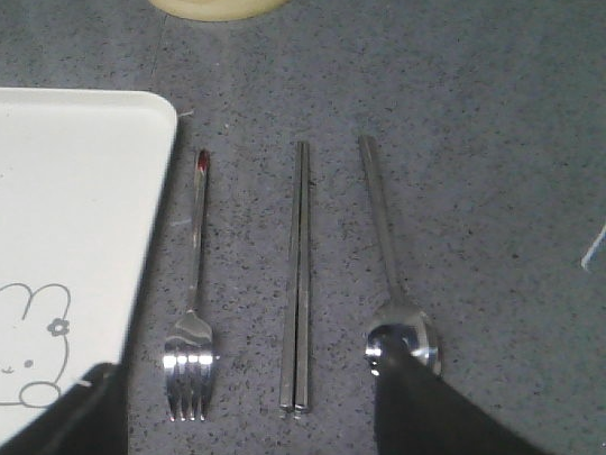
the spoon left or right of hand	right
the slim shiny metal handle at (203, 158) left or right of hand	left
camera depth of the spoon	28.9 centimetres
